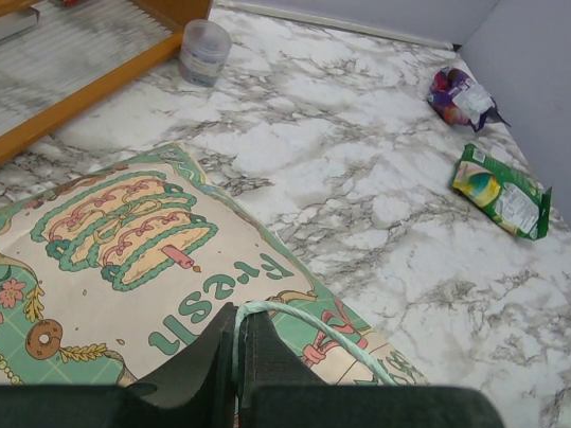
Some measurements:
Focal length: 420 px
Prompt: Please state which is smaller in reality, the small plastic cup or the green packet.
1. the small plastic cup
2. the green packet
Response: 1. the small plastic cup

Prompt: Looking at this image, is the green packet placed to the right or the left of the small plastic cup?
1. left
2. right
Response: 2. right

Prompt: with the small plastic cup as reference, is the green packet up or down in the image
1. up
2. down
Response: 2. down

